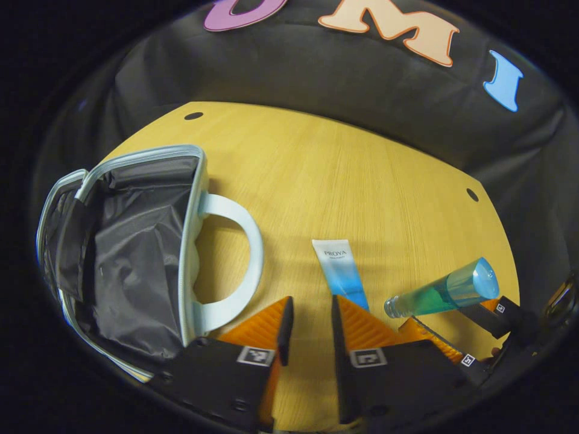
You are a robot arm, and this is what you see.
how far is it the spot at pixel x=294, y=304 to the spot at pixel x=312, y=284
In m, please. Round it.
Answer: 0.03
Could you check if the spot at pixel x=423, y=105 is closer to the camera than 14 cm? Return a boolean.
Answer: False
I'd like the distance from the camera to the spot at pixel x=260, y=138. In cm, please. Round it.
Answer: 38
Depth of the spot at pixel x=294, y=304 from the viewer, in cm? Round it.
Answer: 19
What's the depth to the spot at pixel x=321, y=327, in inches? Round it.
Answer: 7
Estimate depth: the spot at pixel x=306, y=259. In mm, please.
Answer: 224
